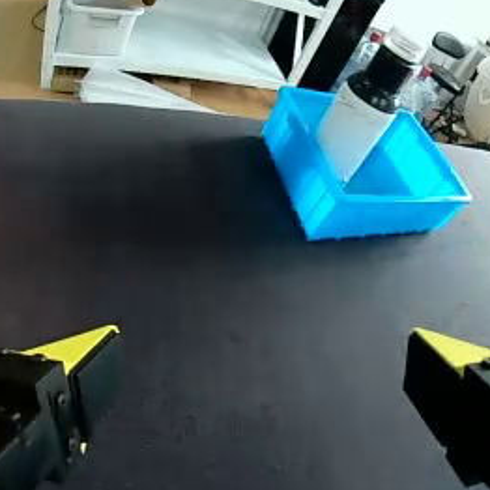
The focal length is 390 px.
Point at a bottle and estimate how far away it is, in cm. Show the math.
Location: (363, 107)
Edge pixels: (343, 88), (392, 120)
Size in the image = √((392 − 343)² + (120 − 88)²) = 59 px
Physical size ≈ 5.7 cm
Depth = focal length × physical size ÷ size in the image = 390 × 5.7 ÷ 59 = 37.7 cm
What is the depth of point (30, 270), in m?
0.26
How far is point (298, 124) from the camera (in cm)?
40.3
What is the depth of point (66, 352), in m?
0.08
